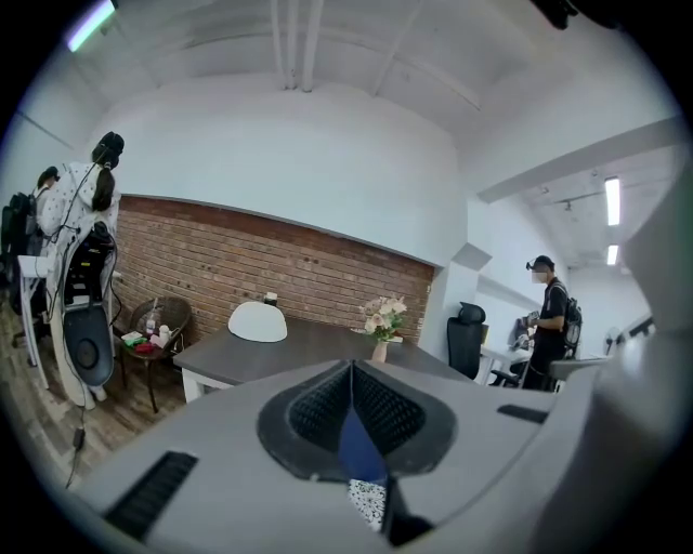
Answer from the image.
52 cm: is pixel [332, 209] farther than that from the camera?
yes
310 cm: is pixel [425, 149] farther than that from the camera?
no
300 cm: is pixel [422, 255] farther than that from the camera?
no
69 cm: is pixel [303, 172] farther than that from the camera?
yes
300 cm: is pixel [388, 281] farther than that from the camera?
no
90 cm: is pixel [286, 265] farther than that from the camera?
yes
